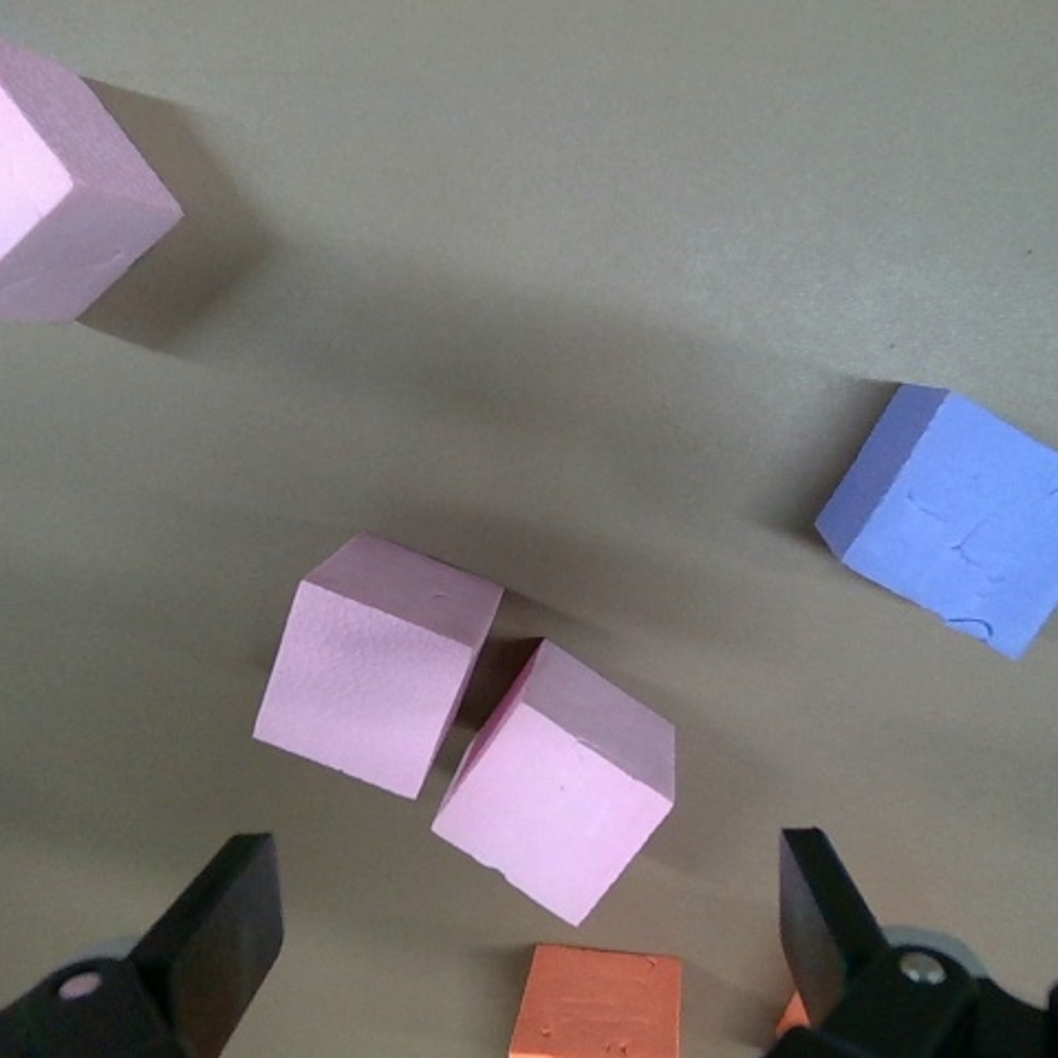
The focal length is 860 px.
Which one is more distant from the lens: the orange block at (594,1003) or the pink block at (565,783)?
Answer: orange block
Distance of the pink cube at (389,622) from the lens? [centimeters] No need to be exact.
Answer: 27
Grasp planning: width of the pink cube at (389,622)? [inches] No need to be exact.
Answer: 2
